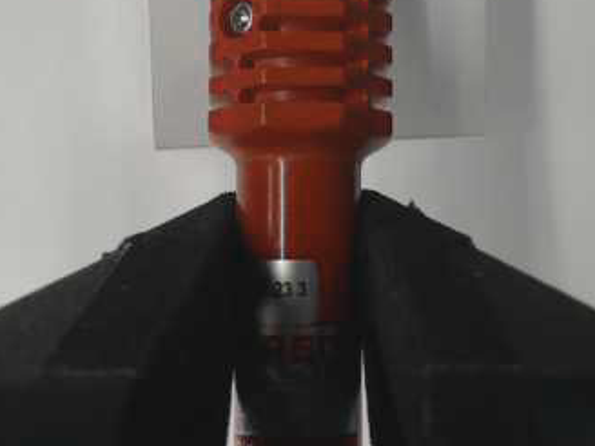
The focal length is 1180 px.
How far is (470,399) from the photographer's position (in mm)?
76

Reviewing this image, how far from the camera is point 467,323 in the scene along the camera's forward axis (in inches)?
3.75

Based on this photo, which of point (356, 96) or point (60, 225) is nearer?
point (356, 96)

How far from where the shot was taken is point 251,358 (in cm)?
14.5

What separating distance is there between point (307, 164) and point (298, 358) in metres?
0.024

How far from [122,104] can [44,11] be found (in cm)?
2.1

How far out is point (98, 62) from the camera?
8.16 inches

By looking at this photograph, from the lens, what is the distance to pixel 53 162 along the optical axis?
8.29 inches

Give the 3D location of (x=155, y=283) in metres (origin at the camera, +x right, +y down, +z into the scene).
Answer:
(-0.013, 0.006, 0.108)

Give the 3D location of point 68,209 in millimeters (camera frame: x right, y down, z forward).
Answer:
(-41, -2, 212)

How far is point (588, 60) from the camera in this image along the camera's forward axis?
220 mm

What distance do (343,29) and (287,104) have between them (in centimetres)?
1.3

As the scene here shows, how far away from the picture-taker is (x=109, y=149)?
210mm

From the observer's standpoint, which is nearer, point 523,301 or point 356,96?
point 523,301

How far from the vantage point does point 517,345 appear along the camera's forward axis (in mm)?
90

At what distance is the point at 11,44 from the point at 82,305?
11.8cm

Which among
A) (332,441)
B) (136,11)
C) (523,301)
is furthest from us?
(136,11)

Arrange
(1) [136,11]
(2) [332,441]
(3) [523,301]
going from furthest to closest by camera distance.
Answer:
1. (1) [136,11]
2. (2) [332,441]
3. (3) [523,301]

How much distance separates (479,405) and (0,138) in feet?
0.494

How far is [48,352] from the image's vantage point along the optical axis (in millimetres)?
87

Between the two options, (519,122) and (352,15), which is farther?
(519,122)

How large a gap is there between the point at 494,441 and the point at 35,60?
153mm

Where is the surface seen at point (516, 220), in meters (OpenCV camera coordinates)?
(0.041, -0.001, 0.222)
